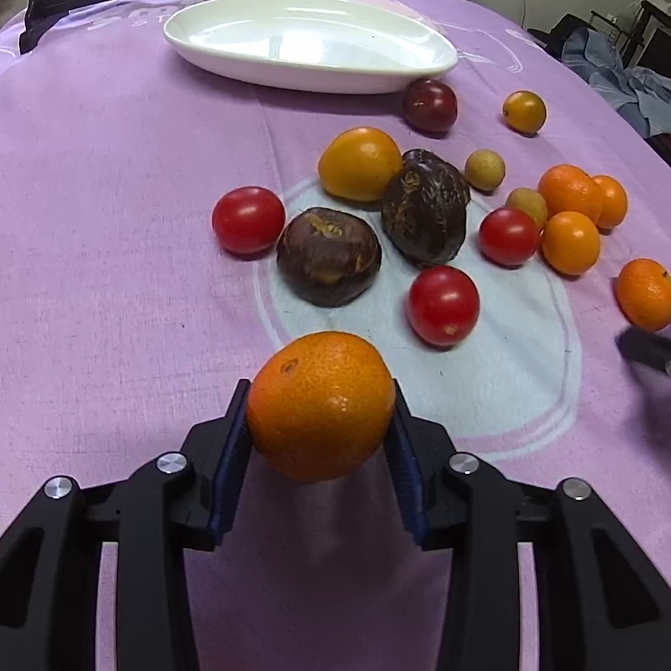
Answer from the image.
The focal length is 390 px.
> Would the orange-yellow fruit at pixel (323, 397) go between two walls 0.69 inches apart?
no
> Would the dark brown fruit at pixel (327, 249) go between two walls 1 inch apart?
no
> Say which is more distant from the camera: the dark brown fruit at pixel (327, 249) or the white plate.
the white plate
